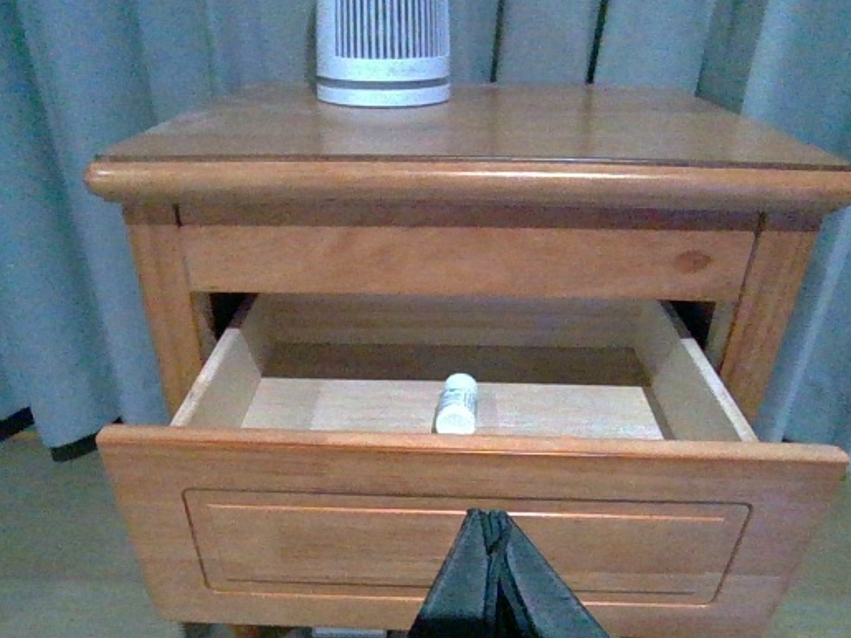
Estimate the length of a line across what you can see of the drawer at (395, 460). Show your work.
Physical size ≈ 39.3 cm
Edges: (102, 451), (841, 474)
Size in the image = √((841 − 102)² + (474 − 451)²) = 739 px
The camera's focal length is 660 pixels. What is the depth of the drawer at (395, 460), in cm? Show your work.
Depth = focal length × physical size ÷ size in the image = 660 × 39.3 ÷ 739 = 35.1 cm
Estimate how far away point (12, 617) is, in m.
0.70
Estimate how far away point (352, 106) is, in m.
0.59
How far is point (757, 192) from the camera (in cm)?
40.5
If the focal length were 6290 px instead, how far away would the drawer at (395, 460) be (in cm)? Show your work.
Depth = focal length × physical size ÷ size in the image = 6290 × 39.3 ÷ 739 = 334.5 cm
